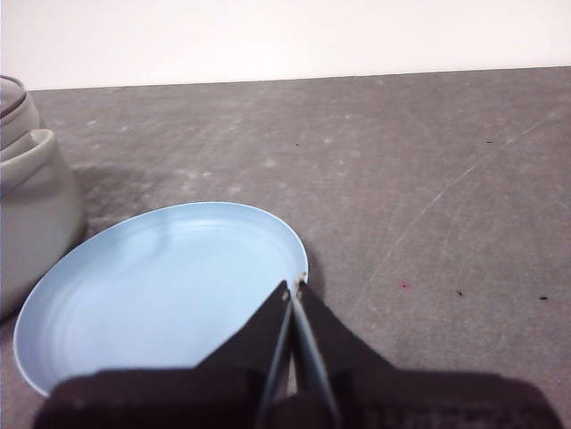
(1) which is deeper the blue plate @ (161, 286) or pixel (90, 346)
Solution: The blue plate @ (161, 286) is farther.
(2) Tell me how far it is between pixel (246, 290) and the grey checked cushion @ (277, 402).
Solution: I can't see the grey checked cushion here.
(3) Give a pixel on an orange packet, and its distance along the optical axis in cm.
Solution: I don't see the orange packet anywhere in the frame.
